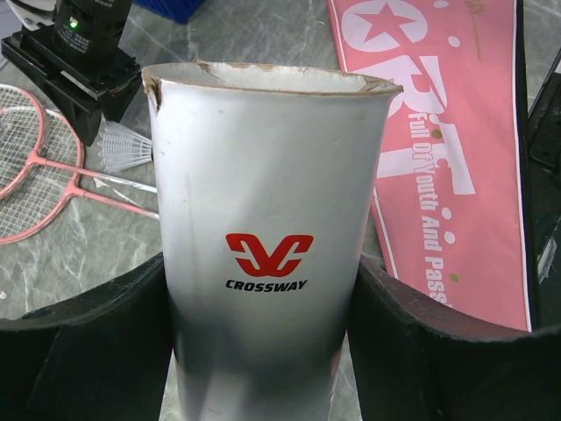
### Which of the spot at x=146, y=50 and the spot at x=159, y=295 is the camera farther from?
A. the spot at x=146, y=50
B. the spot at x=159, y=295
A

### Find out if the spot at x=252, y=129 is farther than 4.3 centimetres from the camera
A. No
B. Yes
B

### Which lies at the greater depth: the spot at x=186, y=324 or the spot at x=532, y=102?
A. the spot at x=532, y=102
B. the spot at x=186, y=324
A

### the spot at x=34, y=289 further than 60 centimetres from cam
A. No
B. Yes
A

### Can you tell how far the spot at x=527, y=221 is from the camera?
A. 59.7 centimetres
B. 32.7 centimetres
B

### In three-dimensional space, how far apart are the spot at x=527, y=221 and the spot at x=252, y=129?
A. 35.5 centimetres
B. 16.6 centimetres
A

